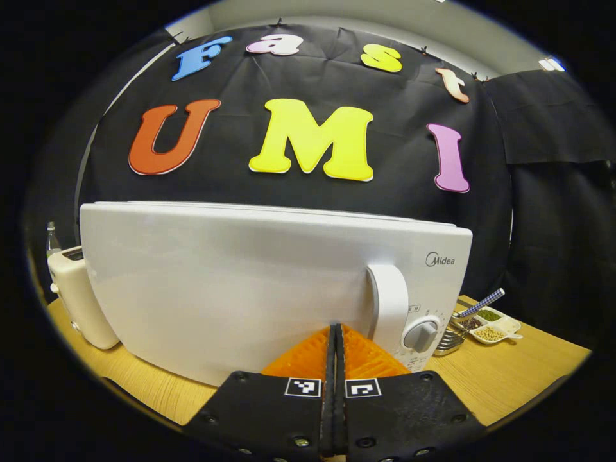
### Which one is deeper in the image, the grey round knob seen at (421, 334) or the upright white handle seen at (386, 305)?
the grey round knob

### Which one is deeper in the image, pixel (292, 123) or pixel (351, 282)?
pixel (292, 123)

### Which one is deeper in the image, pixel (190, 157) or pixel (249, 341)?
pixel (190, 157)

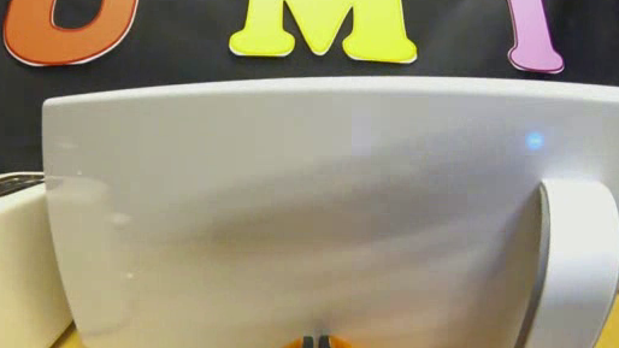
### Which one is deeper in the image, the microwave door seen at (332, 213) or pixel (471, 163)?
the microwave door seen at (332, 213)

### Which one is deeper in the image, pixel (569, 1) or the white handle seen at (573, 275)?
pixel (569, 1)

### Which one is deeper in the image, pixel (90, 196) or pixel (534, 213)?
pixel (90, 196)

